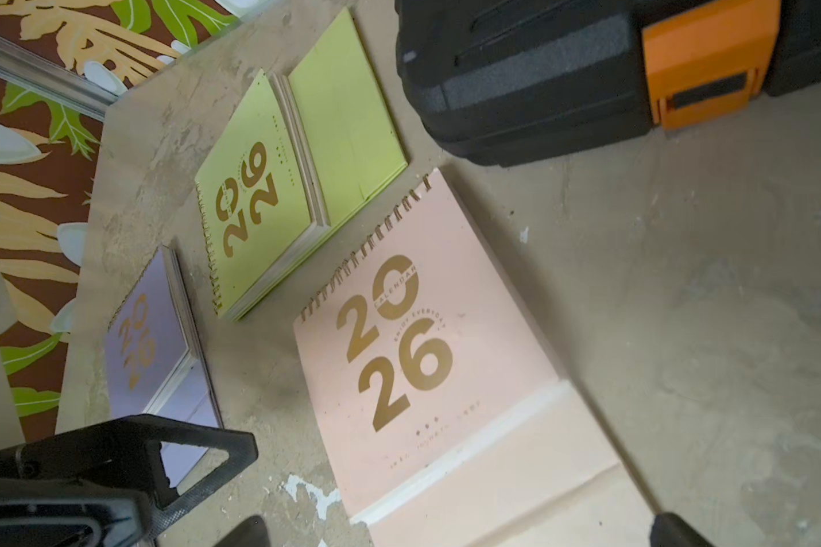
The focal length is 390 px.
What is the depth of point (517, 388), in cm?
18.9
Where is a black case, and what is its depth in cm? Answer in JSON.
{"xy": [519, 61], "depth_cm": 14.7}
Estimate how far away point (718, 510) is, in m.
0.154
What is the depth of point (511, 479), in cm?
20.2
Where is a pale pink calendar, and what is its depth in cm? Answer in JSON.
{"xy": [428, 367], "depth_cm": 22.2}
